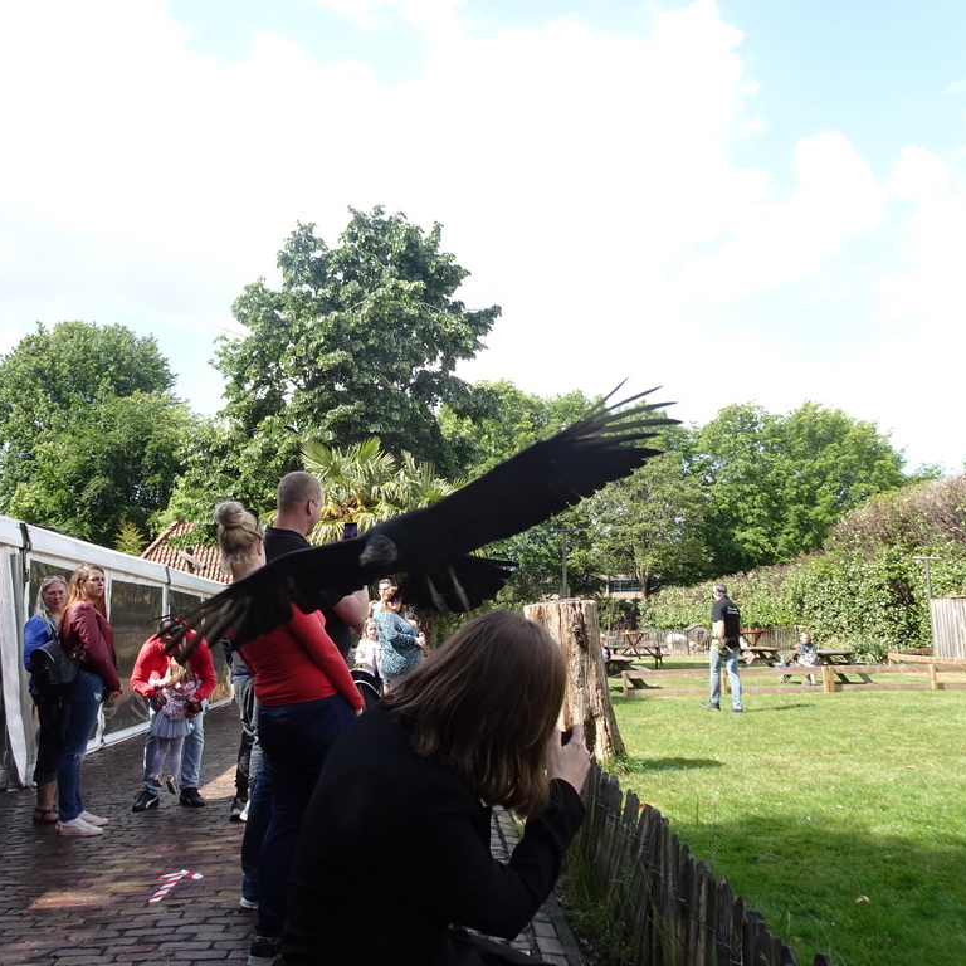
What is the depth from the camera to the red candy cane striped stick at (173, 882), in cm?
521.9
